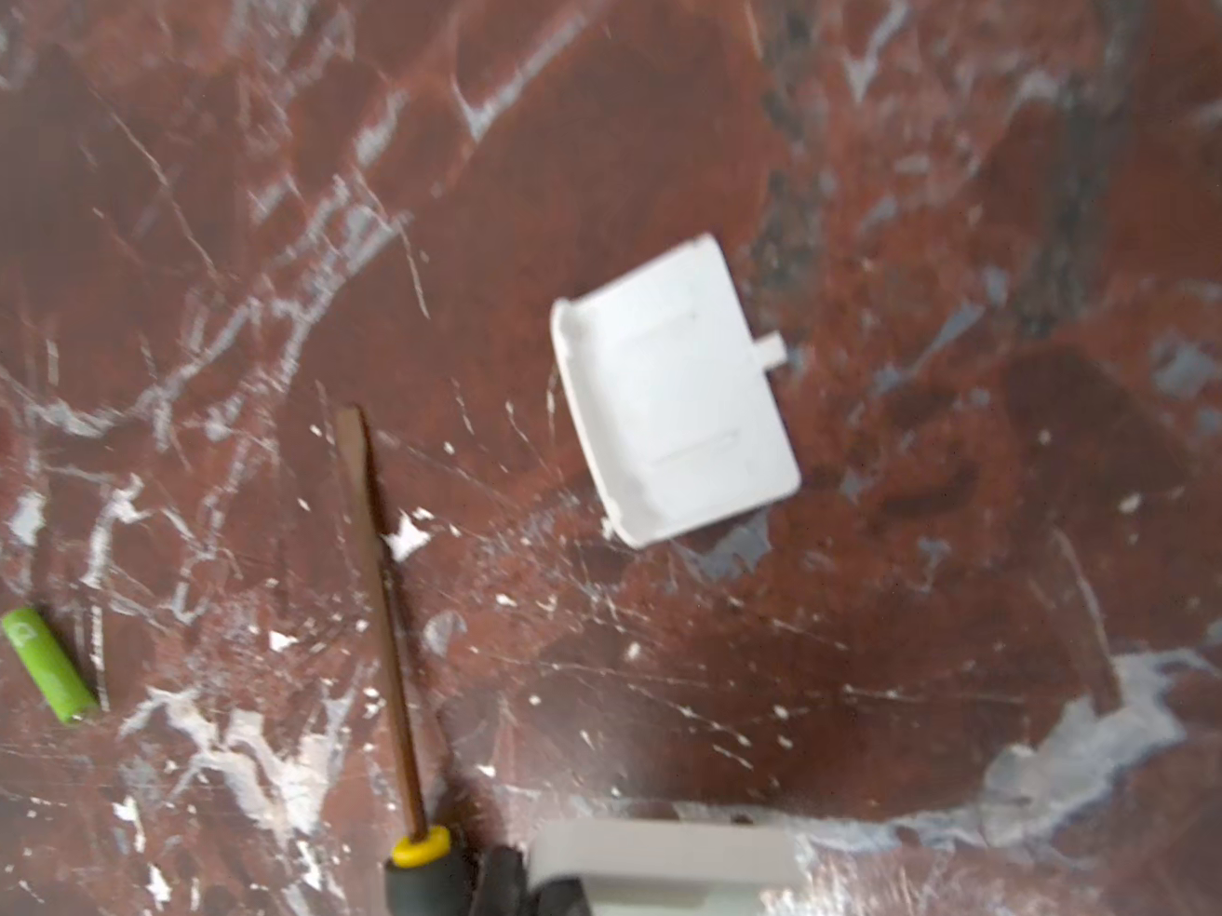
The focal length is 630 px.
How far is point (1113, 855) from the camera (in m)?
0.102
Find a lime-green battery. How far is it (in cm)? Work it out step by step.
Position in the image: (38, 649)
Opposite edges: (13, 610), (82, 718)
Size in the image = √((82 − 13)² + (718 − 610)²) = 128 px
Actual size ≈ 4.4 cm
Distance from the camera = focal length × actual size / size in the image = 630 × 4.4 / 128 = 21.7 cm
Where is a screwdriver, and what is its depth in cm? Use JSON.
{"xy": [429, 863], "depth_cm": 13.9}
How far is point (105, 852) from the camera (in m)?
0.209
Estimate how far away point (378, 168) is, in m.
0.154
